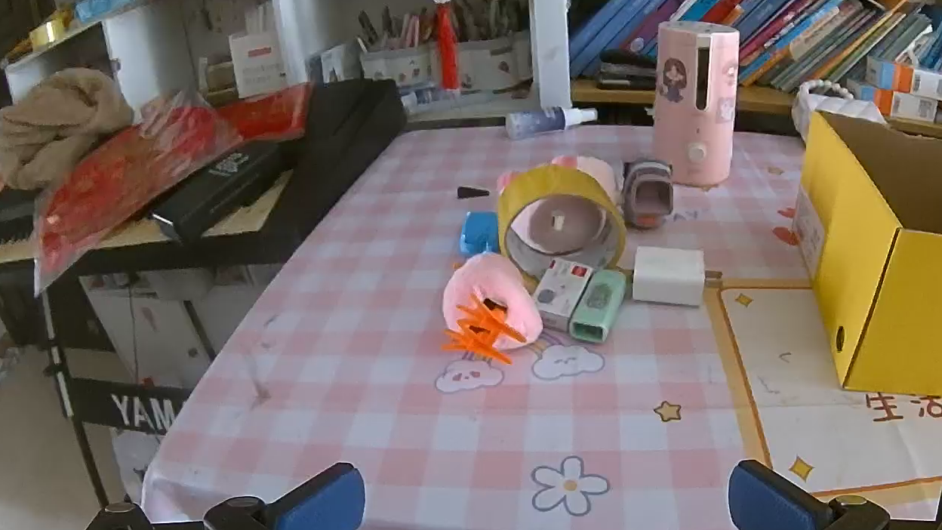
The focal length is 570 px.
**Question:** Cropping in from just one edge, from which edge, top or bottom, would the grey toy survive longer than the pink cylinder @ (694, 105)?
**Answer:** top

**Question:** To move the view from the pink plush over to the pink cylinder @ (694, 105), should the camera pan left or right?
**Answer:** right

**Question:** If the pink plush is struck on the side facing away from the grey toy, which way does it get knocked from the camera's view, right or left?
**Answer:** right

